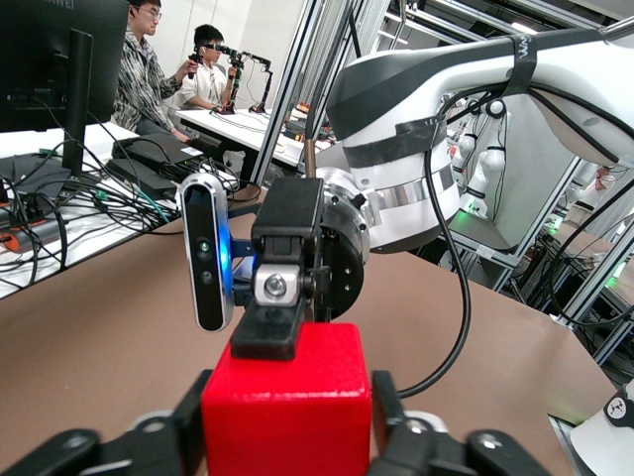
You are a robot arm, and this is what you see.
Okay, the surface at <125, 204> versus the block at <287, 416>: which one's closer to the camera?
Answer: Going with the block at <287, 416>.
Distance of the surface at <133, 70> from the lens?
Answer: Depth: 2196mm.
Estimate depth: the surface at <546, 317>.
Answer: 1260mm.
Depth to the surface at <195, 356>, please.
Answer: That's 562mm.
